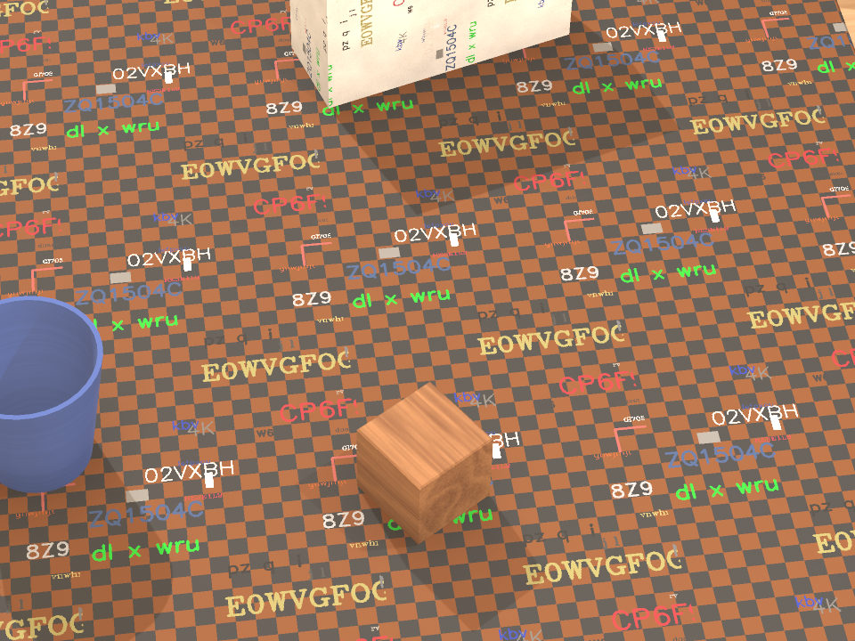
Is the spot at pixel column 486, row 478 more than 10 feet from where the picture was taken?
no
Is the cube located at column 424, row 462 more than 3 feet from where the picture was taken?
yes
Is the spot at pixel column 9, row 354 more than 3 feet from where the picture was taken?
yes
Is the spot at pixel column 683, row 442 more than 9 feet from where the picture was taken?
no
